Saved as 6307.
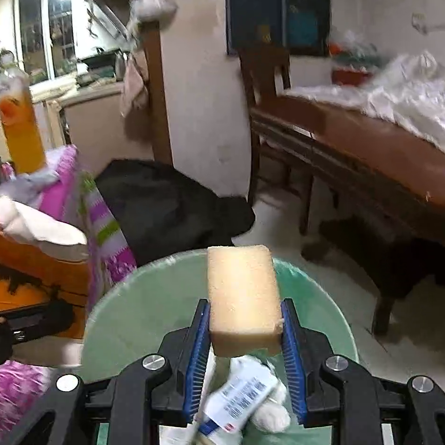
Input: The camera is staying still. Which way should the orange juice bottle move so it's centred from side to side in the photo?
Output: Right
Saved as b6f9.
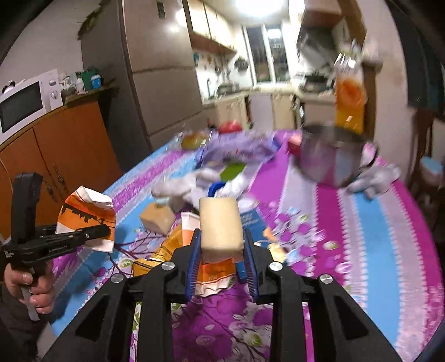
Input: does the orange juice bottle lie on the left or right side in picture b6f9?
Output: Right
